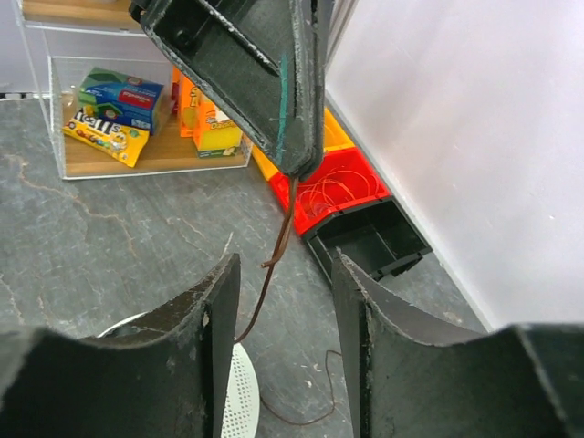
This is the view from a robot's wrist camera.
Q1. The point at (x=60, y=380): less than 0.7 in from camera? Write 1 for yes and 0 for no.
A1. 0

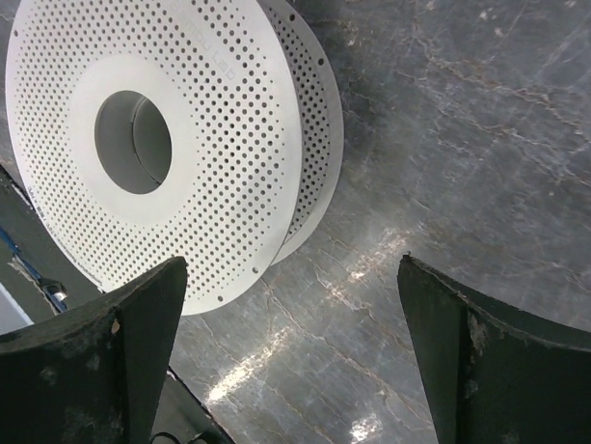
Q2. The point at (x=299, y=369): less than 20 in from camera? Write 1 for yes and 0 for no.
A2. 1

